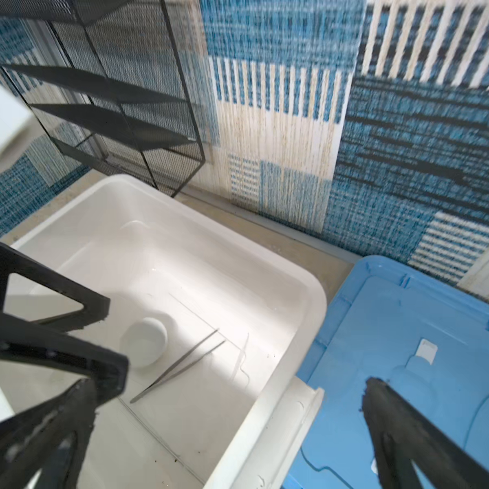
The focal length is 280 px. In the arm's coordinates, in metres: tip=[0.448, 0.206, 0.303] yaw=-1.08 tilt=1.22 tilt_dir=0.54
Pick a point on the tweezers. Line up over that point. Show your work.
Tweezers: at (208, 337)
Where the gripper would land: (248, 455)
Error right in the picture ≈ -0.060 m
Error up in the picture ≈ 0.149 m
Picture right, in the arm's axes = (cos(yaw), sin(yaw)) = (cos(-1.08), sin(-1.08)) = (0.471, -0.882)
Picture up, in the arm's axes = (-sin(yaw), cos(yaw)) = (0.882, 0.471)
Move = error right × picture right + error up × picture up = -0.060 × (0.471, -0.882) + 0.149 × (0.882, 0.471) = (0.103, 0.123) m
Goal = tip + move = (0.448, 0.206) + (0.103, 0.123) = (0.551, 0.329) m
Length of the move = √(0.103² + 0.123²) = 0.160 m
Lined up before the move (within 0.02 m)? 0.160 ≥ 0.02, so no
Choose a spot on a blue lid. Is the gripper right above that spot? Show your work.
Blue lid: at (476, 367)
Where the gripper would land: (248, 455)
Error right in the picture ≈ 0.274 m
Error up in the picture ≈ 0.093 m
Picture right, in the arm's axes = (cos(yaw), sin(yaw)) = (cos(-1.08), sin(-1.08)) = (0.471, -0.882)
Picture up, in the arm's axes = (-sin(yaw), cos(yaw)) = (0.882, 0.471)
Move = error right × picture right + error up × picture up = 0.274 × (0.471, -0.882) + 0.093 × (0.882, 0.471) = (0.211, -0.198) m
Goal = tip + move = (0.448, 0.206) + (0.211, -0.198) = (0.659, 0.008) m
Length of the move = √(0.211² + (-0.198)²) = 0.289 m
Lined up (within 0.02 m)? 0.289 ≥ 0.02, so no
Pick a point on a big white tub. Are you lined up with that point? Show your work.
Big white tub: at (178, 270)
Where the gripper would land: (248, 455)
Error right in the picture ≈ -0.097 m
Error up in the picture ≈ 0.220 m
Picture right, in the arm's axes = (cos(yaw), sin(yaw)) = (cos(-1.08), sin(-1.08)) = (0.471, -0.882)
Picture up, in the arm's axes = (-sin(yaw), cos(yaw)) = (0.882, 0.471)
Move = error right × picture right + error up × picture up = -0.097 × (0.471, -0.882) + 0.220 × (0.882, 0.471) = (0.148, 0.189) m
Goal = tip + move = (0.448, 0.206) + (0.148, 0.189) = (0.596, 0.395) m
Length of the move = √(0.148² + 0.189²) = 0.240 m
Lined up (within 0.02 m)? 0.240 ≥ 0.02, so no
